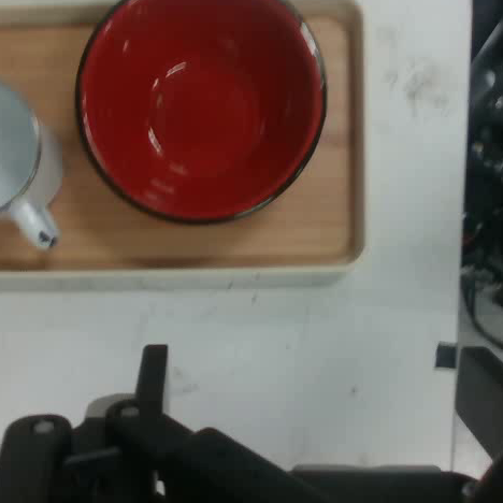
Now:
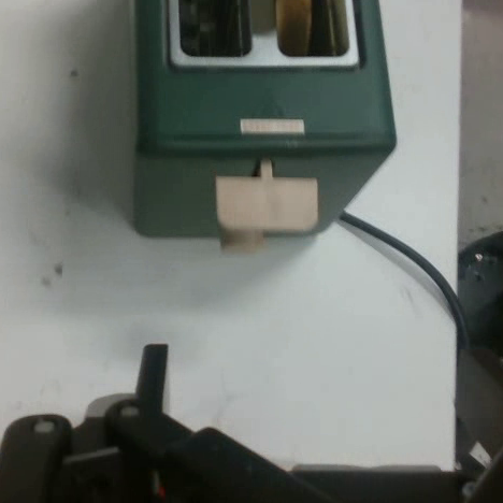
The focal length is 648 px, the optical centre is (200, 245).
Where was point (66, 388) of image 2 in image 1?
out of view
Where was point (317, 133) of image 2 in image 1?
out of view
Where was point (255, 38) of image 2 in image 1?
out of view
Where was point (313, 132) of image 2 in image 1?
out of view
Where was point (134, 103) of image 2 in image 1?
out of view
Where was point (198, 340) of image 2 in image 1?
out of view
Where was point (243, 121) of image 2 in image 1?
out of view
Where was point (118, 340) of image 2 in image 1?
out of view
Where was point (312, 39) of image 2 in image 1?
out of view
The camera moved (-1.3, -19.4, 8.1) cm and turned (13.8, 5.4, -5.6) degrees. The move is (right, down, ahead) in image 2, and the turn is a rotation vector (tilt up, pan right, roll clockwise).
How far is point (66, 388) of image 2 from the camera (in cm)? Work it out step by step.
Same point in image 1: out of view, so can't triangulate
Estimated depth ≈ 43.0 cm
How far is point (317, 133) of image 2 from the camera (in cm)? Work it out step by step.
Same point in image 1: out of view, so can't triangulate
Estimated depth ≈ 31.4 cm
